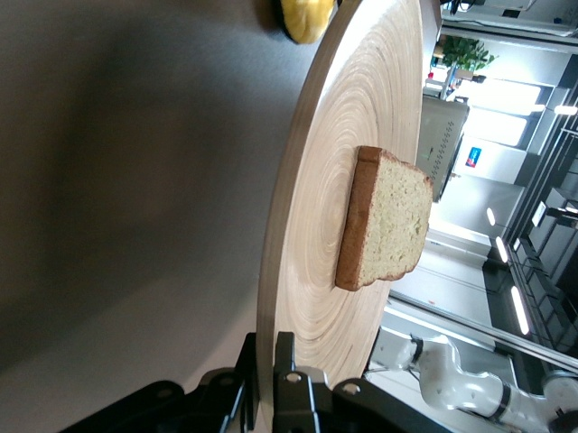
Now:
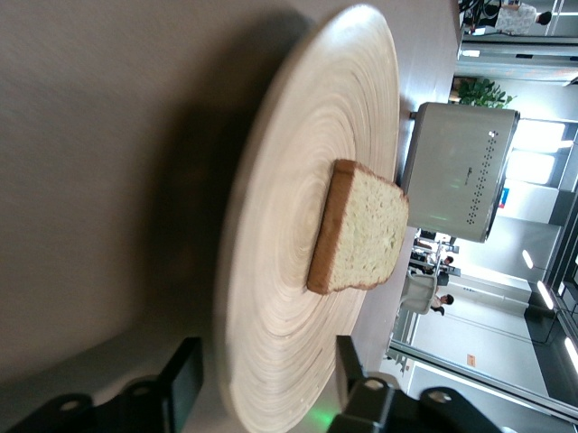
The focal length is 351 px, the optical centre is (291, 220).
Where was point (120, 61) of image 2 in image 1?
[283, 138]
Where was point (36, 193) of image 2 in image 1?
[262, 189]
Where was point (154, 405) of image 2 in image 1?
on the gripper
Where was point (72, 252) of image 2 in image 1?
[264, 208]
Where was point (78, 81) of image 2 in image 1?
[275, 149]
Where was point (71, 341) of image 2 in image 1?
[258, 241]
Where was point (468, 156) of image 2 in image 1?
[432, 138]
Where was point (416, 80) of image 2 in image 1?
hidden
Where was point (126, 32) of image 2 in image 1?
[286, 127]
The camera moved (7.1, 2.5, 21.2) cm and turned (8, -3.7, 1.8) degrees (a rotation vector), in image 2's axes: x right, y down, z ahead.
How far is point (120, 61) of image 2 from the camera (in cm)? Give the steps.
In image 1: (283, 138)
Lens distortion: small
With the camera's turn undone = (283, 138) rotated by (-8, 3.7, -1.8) degrees = (304, 188)
Disparity in x = 304 - 120 = 184 px
Pixels from centre = 304 - 291 = 13 px
Depth = (focal length × move right - pixels from centre × move ahead) / disparity = (351 × 7.1 - 13 × 21.2) / 184 = (2492.1 - 275.6) / 184 = 2216.5 / 184 = 12.0 cm
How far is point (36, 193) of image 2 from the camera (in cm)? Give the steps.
In image 1: (262, 189)
Lens distortion: small
With the camera's turn undone = (262, 189) rotated by (-8, 3.7, -1.8) degrees = (285, 239)
Disparity in x = 285 - 36 = 249 px
Pixels from centre = 285 - 291 = -6 px
Depth = (focal length × move right - pixels from centre × move ahead) / disparity = (351 × 7.1 - (-6) × 21.2) / 249 = (2492.1 - (-127.2)) / 249 = 2619.3 / 249 = 10.5 cm
